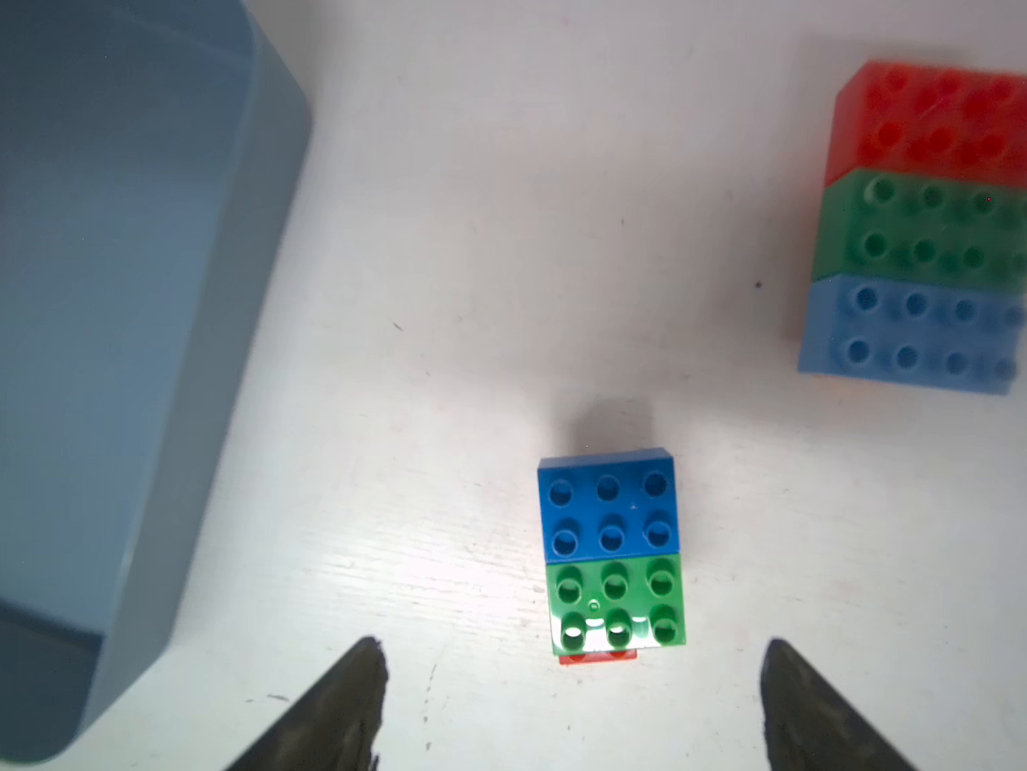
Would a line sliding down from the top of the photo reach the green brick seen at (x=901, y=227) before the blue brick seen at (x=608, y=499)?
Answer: Yes.
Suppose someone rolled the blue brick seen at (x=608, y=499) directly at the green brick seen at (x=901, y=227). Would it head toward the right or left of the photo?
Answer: Right.
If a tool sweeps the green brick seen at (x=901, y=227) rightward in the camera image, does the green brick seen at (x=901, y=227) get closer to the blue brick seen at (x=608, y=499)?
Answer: No.
